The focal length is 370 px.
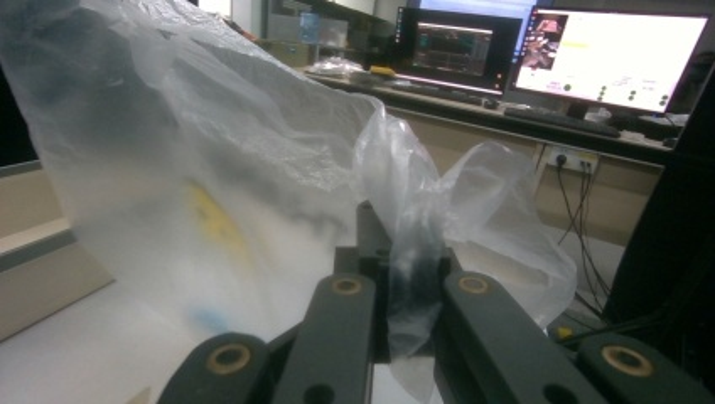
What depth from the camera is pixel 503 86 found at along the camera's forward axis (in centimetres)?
178.7

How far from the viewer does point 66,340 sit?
0.333m

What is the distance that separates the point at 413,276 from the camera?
80 mm

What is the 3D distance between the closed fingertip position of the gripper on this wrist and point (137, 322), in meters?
0.358

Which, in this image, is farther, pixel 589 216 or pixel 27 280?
pixel 589 216

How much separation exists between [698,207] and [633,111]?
0.643m

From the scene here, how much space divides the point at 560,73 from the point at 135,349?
1.804 meters

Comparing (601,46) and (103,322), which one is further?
(601,46)

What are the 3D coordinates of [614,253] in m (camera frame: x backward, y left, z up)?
(-1.475, -1.044, -0.208)

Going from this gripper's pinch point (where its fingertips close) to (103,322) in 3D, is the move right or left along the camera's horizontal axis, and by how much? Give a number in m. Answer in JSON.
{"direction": "left", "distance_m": 0.258}

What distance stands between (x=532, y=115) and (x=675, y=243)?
70.3 cm

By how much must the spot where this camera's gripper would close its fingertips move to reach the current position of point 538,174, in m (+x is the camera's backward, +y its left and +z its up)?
(-1.425, -0.756, 0.124)

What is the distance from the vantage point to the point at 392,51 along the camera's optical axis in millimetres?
1948

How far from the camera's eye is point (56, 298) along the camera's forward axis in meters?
0.354

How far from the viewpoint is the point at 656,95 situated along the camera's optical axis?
1.411 metres

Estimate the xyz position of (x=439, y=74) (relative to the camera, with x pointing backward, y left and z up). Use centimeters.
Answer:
(-189.2, -42.6, 65.9)

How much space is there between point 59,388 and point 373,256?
0.351 metres

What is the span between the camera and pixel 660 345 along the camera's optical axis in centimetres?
110.7

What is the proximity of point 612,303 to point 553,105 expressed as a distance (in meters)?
0.905

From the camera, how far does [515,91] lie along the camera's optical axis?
1737 mm

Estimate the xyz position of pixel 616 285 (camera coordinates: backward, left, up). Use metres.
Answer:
(-1.247, -0.889, -0.286)

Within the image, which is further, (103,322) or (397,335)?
(103,322)

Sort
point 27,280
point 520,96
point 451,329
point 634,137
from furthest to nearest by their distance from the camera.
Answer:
point 520,96
point 634,137
point 27,280
point 451,329

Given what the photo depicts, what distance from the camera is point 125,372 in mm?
313

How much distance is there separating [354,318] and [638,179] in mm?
1706

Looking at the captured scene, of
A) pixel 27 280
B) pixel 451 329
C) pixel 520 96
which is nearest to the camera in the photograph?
pixel 451 329

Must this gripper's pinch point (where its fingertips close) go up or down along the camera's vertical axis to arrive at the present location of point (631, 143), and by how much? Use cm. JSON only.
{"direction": "up", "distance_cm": 17.2}
